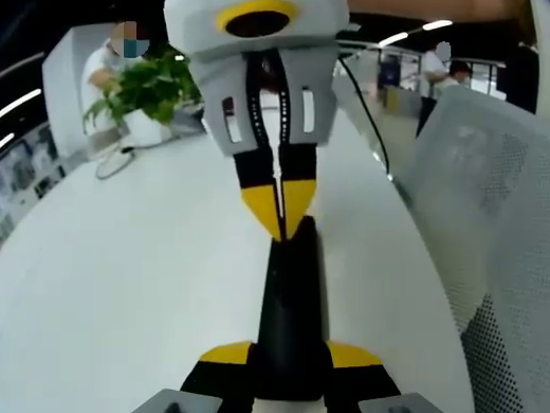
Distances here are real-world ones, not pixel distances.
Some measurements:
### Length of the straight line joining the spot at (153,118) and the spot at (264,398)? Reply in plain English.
Straight-line distance, the spot at (153,118) to the spot at (264,398): 656 mm.

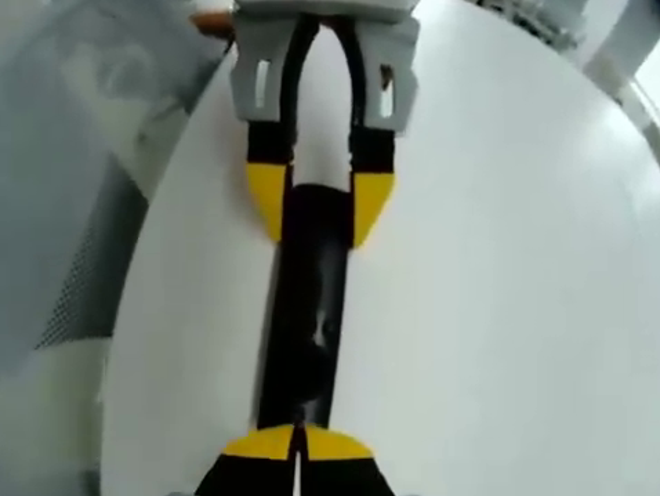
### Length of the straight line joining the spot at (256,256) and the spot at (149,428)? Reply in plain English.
Straight-line distance, the spot at (256,256) to the spot at (149,428): 126 mm.

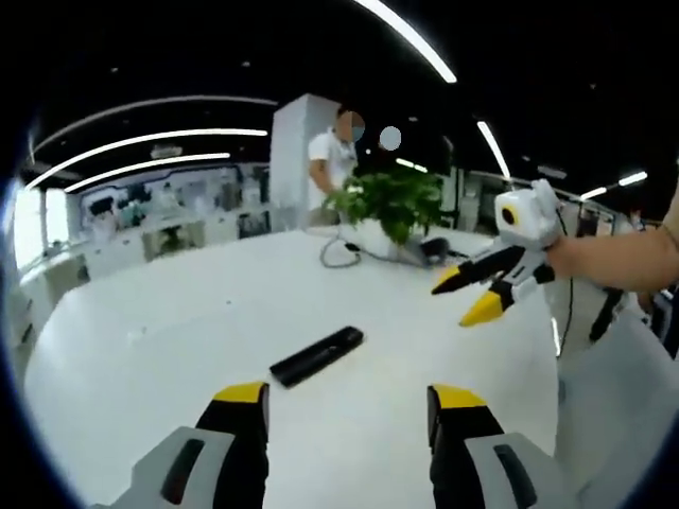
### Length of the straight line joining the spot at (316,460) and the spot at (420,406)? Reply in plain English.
Straight-line distance, the spot at (316,460) to the spot at (420,406): 131 mm.

